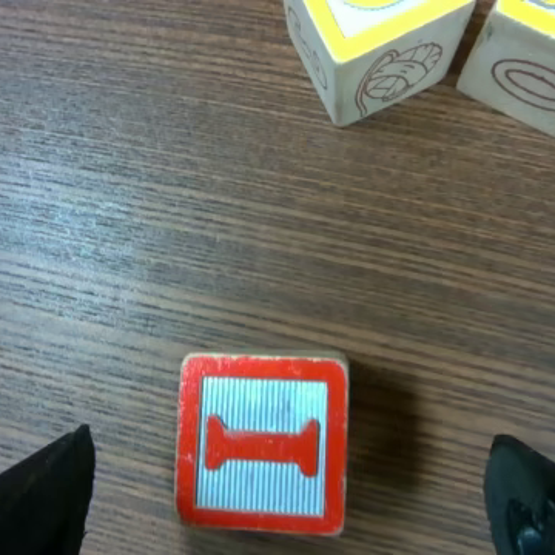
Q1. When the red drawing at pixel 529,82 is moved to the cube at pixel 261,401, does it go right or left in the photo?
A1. left

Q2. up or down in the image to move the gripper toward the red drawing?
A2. up

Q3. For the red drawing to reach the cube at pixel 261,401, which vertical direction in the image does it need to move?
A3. down

